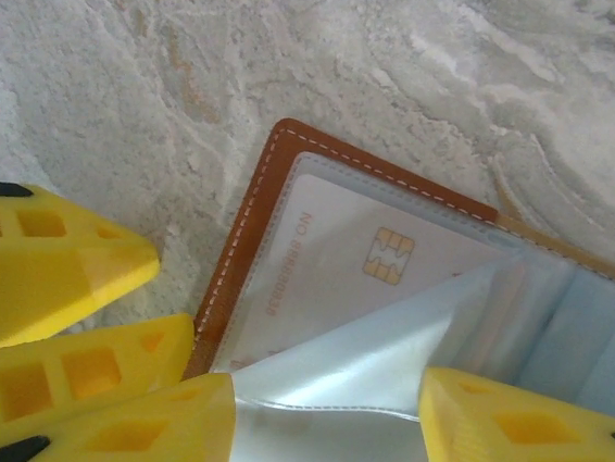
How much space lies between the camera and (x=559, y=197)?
87mm

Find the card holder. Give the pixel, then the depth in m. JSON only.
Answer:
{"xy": [248, 219], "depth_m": 0.110}

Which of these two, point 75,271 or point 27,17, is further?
point 27,17

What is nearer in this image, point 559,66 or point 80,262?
point 559,66

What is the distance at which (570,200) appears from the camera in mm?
86

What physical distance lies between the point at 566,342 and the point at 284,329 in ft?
0.198

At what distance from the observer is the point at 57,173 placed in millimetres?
151

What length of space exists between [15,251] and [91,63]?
73mm

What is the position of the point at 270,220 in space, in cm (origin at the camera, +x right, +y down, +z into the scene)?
(-0.9, -0.3, 10.5)

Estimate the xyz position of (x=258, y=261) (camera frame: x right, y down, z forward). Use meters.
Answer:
(-0.012, 0.008, 0.106)

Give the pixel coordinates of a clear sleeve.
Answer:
[333, 371]

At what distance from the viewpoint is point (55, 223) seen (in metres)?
0.116

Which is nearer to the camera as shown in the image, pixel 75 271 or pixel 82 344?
pixel 82 344

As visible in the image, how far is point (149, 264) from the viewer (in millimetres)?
127

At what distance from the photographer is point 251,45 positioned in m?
0.116

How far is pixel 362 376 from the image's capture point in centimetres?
9.3

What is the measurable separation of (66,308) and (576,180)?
131 mm

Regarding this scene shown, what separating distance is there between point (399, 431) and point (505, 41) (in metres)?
0.088

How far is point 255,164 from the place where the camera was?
11.7 centimetres
